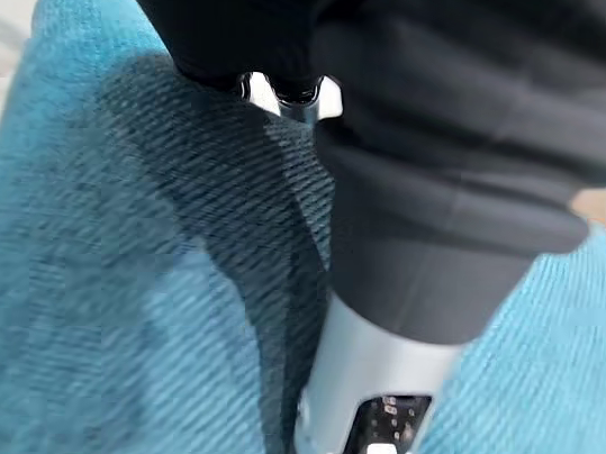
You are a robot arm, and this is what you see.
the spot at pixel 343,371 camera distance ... 6 centimetres
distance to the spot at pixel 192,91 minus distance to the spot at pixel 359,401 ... 3 centimetres
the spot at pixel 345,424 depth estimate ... 6 centimetres
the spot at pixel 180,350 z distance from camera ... 8 centimetres
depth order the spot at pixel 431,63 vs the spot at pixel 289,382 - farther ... the spot at pixel 289,382
